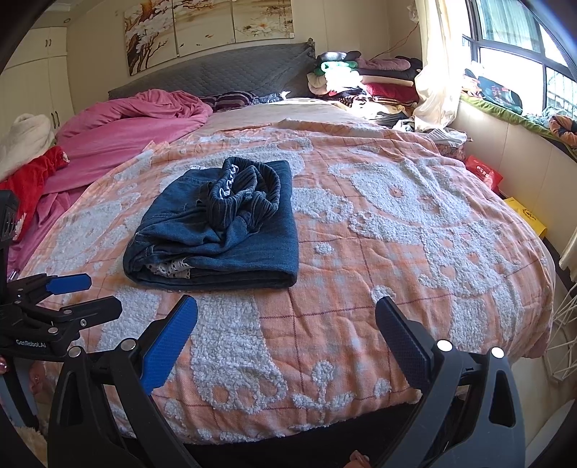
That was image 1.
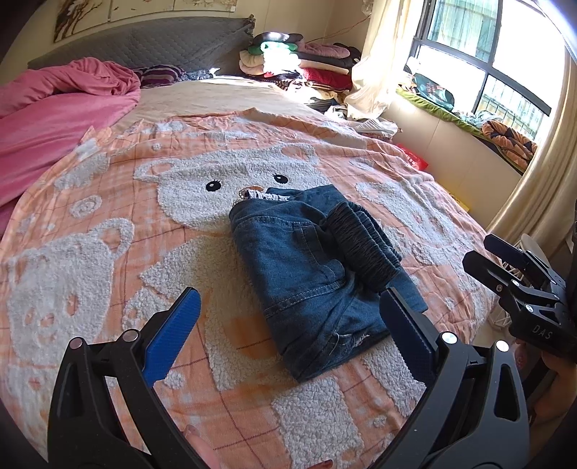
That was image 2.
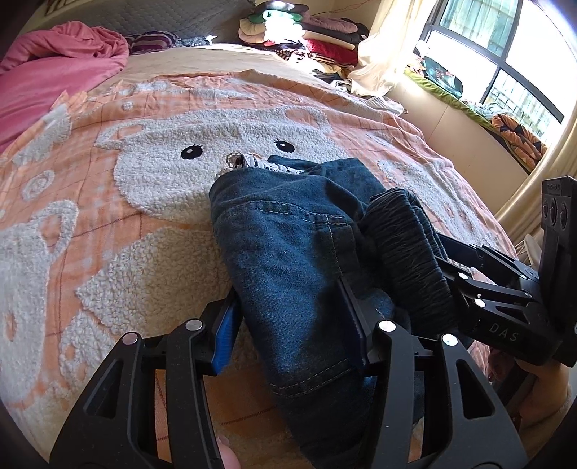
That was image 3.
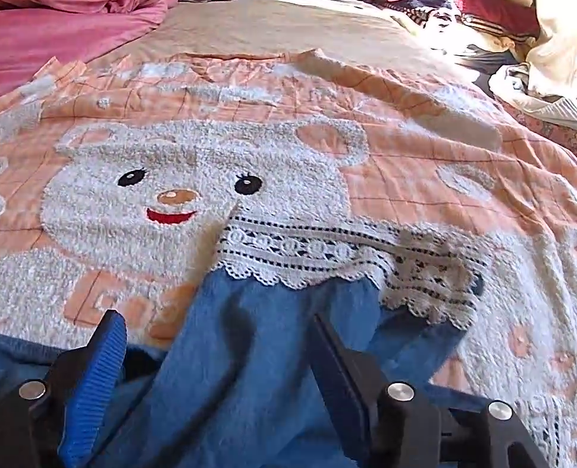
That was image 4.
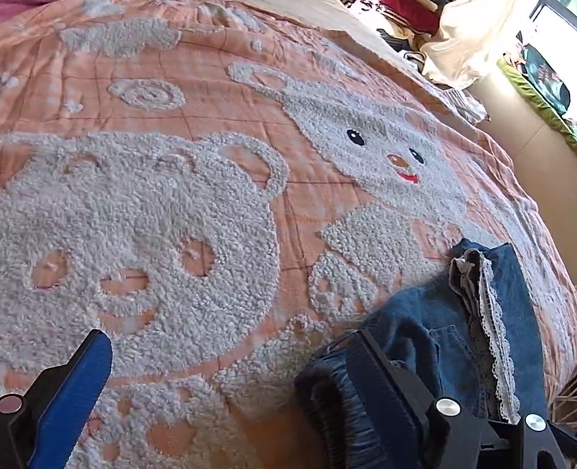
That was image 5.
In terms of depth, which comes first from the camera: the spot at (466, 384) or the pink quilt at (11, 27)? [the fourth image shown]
spot at (466, 384)
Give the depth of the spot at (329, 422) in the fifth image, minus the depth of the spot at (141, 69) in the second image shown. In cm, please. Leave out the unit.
-90.4
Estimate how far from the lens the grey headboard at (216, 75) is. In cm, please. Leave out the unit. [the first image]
158.5
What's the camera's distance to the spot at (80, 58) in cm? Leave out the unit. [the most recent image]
29.3
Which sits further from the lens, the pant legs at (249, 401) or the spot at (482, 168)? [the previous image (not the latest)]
spot at (482, 168)
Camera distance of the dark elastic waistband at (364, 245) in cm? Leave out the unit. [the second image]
20.4
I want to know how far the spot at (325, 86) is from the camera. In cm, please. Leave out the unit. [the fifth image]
46.7
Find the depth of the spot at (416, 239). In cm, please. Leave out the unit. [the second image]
32.5
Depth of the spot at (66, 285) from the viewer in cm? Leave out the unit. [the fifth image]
16.1
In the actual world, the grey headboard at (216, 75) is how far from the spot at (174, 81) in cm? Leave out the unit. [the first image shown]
43.0
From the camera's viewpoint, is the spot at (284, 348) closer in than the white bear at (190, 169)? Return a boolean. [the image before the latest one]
true
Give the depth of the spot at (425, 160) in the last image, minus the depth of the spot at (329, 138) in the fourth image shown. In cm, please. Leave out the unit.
10.1
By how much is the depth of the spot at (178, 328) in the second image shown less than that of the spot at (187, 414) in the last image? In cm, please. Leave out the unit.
7.2
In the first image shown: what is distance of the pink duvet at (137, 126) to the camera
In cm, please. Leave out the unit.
65.0
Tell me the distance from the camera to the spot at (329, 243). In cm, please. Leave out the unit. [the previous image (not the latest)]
24.8
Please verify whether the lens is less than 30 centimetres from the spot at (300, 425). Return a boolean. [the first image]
true
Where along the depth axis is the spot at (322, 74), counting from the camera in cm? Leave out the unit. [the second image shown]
149.3
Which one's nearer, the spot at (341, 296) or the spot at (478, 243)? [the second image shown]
spot at (341, 296)
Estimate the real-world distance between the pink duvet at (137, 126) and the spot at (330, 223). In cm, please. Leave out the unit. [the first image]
87.4
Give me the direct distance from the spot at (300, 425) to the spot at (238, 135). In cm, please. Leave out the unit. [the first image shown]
74.3
